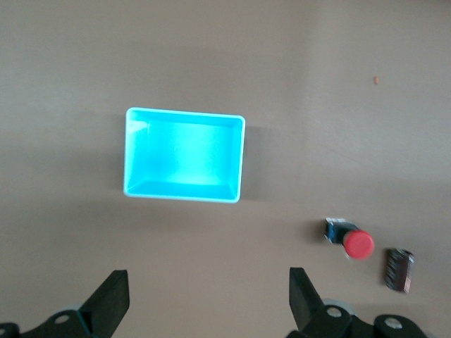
What's the horizontal offset of the red button at column 359, row 244 from the tool tip in this view (inches)? A rough figure will do. Reply in plain English.
Roughly 7 inches right for the red button at column 359, row 244.

How far must I push the gripper forward so the fingertips line up with the red button at column 359, row 244 (inches)? A rough figure will do. Tell me briefly.
Estimated 7 inches.

